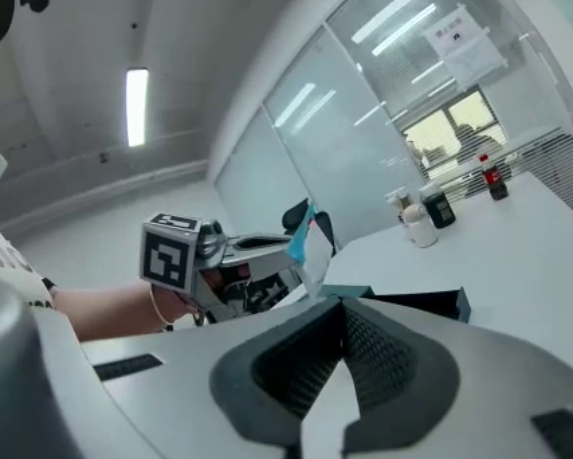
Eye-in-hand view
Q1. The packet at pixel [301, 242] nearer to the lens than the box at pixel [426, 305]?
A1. yes

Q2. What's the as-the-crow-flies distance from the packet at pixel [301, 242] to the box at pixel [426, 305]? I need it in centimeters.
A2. 26.8 cm

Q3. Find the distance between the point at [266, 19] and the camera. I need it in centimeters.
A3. 150.6 cm

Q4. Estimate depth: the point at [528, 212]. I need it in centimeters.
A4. 26.8 cm

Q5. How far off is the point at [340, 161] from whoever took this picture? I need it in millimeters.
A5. 1597 mm

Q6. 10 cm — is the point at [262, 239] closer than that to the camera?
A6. no

